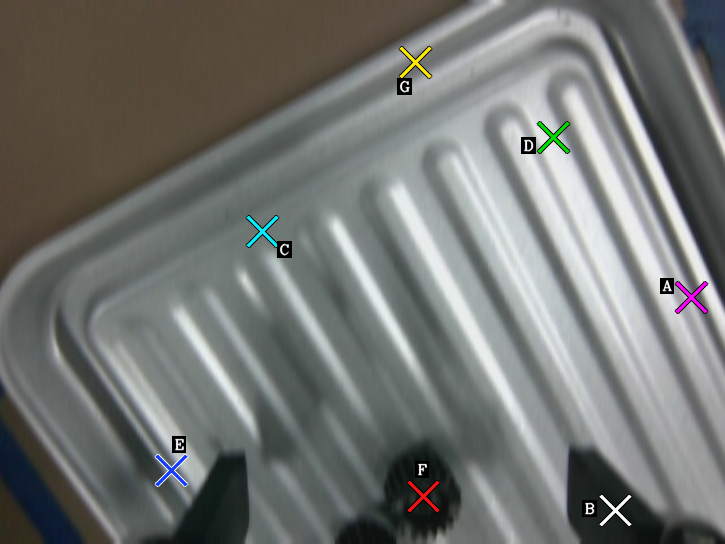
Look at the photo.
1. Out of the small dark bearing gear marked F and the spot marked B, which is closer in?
the spot marked B
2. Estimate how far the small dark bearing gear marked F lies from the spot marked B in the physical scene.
59 mm
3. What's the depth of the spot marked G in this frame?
144 mm
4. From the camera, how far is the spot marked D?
153 mm
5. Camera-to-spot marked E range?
157 mm
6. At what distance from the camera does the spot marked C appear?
150 mm
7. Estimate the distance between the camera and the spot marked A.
165 mm
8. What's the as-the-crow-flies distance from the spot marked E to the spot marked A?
168 mm
